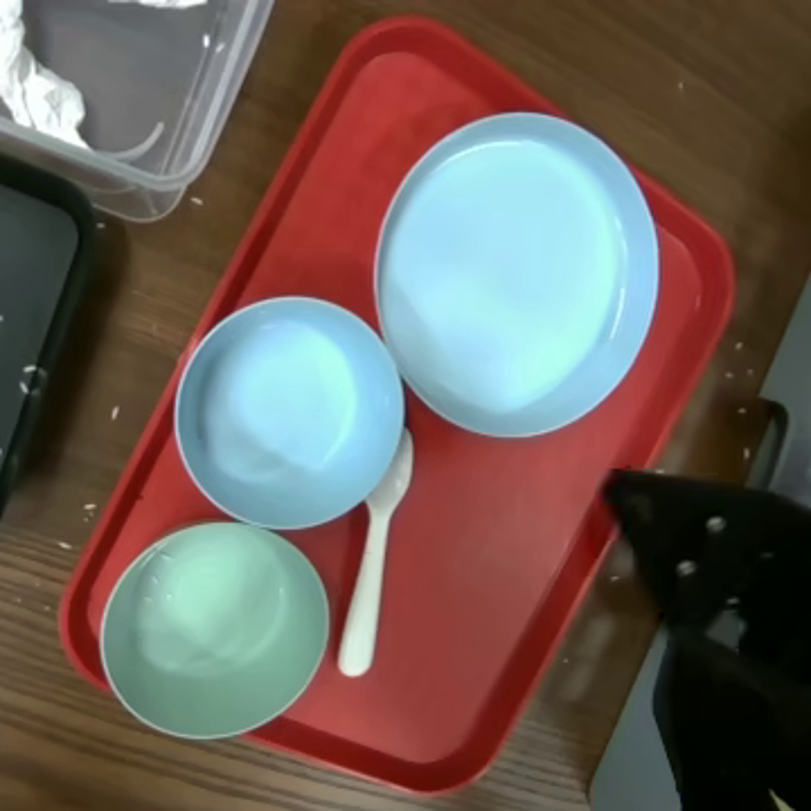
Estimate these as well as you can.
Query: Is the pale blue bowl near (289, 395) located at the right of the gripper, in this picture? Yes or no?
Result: No.
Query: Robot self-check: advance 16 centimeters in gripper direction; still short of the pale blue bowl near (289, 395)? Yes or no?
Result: Yes.
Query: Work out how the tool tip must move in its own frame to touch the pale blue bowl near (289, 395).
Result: Left 1.1 centimeters, down 10.2 centimeters, forward 30.1 centimeters.
